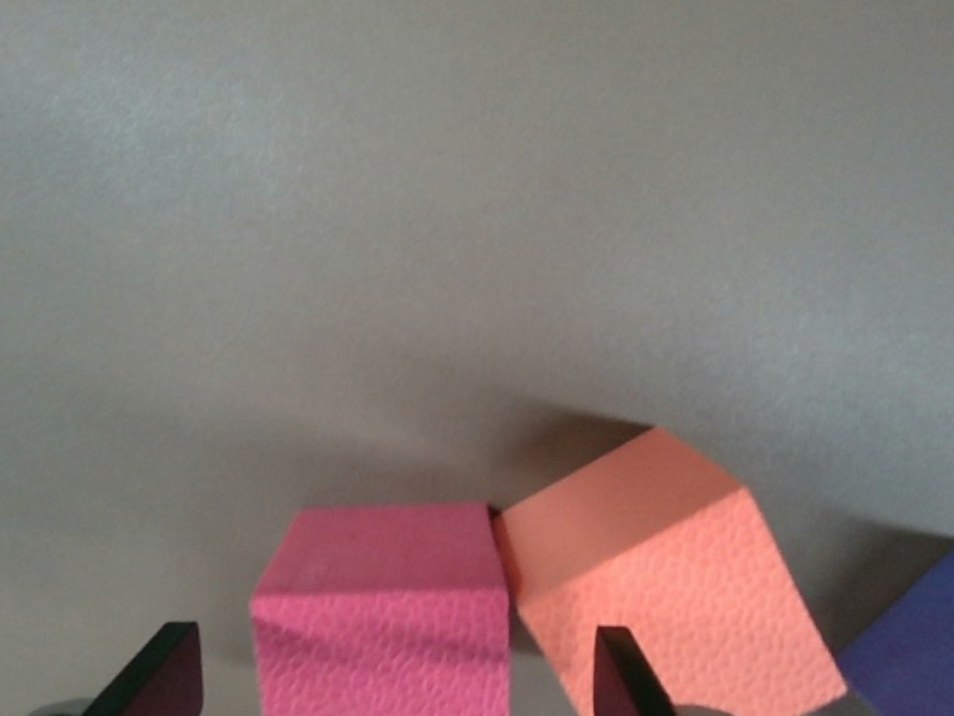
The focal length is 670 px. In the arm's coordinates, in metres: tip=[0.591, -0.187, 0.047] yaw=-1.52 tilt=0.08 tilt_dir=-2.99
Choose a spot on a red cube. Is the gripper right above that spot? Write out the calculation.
Red cube: pixel (382, 680)
Spot straight below the gripper: (396, 662)
Offset right in the picture ≈ -0.003 m
Offset up in the picture ≈ -0.001 m
Picture right, in the arm's axes = (cos(yaw), sin(yaw)) = (cos(-1.52), sin(-1.52)) = (0.051, -0.999)
Picture up, in the arm's axes = (-sin(yaw), cos(yaw)) = (0.999, 0.051)
Move = offset right × picture right + offset up × picture up = -0.003 × (0.051, -0.999) + (-0.001) × (0.999, 0.051) = (-0.001, 0.003) m
Goal = tip + move = (0.591, -0.187) + (-0.001, 0.003) = (0.590, -0.184) m
Length of the move = √((-0.001)² + 0.003²) = 0.003 m
Lined up (within 0.02 m)? 0.003 < 0.02, so yes
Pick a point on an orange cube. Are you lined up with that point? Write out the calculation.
Orange cube: pixel (675, 584)
Spot straight below the gripper: (396, 662)
Offset right in the picture ≈ 0.065 m
Offset up in the picture ≈ 0.022 m
Picture right, in the arm's axes = (cos(yaw), sin(yaw)) = (cos(-1.52), sin(-1.52)) = (0.051, -0.999)
Picture up, in the arm's axes = (-sin(yaw), cos(yaw)) = (0.999, 0.051)
Move = offset right × picture right + offset up × picture up = 0.065 × (0.051, -0.999) + 0.022 × (0.999, 0.051) = (0.025, -0.064) m
Goal = tip + move = (0.591, -0.187) + (0.025, -0.064) = (0.616, -0.251) m
Length of the move = √(0.025² + (-0.064)²) = 0.069 m
Lined up (within 0.02 m)? 0.069 ≥ 0.02, so no
